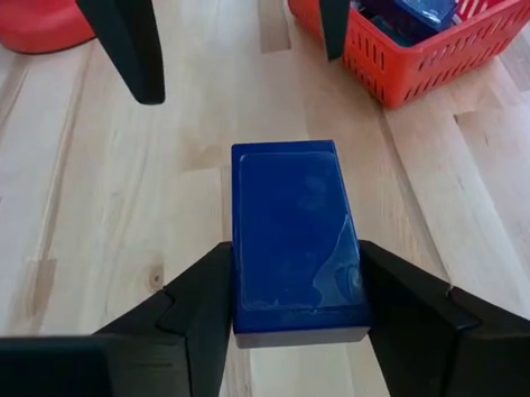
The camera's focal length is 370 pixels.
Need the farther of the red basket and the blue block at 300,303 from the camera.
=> Looks like the red basket.
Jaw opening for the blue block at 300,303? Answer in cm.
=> 3.3 cm wide.
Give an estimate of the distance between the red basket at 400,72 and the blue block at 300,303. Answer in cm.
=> Around 15.3 cm, point to point.
